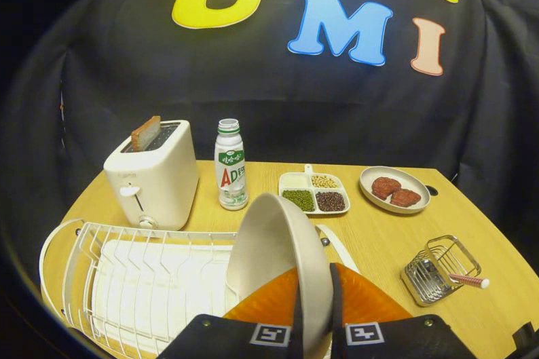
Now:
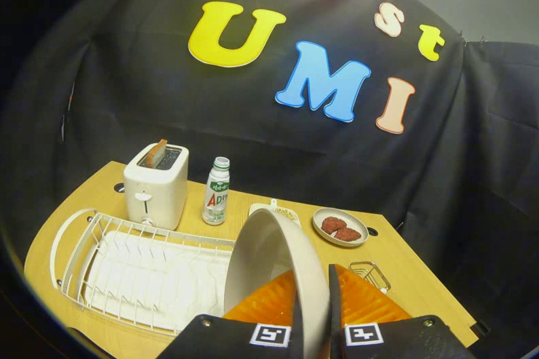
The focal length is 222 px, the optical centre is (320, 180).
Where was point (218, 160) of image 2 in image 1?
[223, 123]
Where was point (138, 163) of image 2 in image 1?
[123, 149]
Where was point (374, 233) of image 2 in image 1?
[434, 193]
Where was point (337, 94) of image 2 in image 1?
[360, 36]
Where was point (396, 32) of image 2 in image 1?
out of view
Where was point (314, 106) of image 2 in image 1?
[337, 51]
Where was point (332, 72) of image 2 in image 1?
[349, 14]
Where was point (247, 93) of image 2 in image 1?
[252, 50]
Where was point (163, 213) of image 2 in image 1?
[163, 207]
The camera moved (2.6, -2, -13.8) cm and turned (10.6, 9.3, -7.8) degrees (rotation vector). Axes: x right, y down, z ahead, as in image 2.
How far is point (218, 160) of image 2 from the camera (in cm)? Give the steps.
In image 1: (223, 123)
Lens distortion: too large to triangulate
Depth by eye ≈ 44.3 cm
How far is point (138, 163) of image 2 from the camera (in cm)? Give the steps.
In image 1: (123, 149)
Lens distortion: too large to triangulate
Depth by eye ≈ 34.5 cm
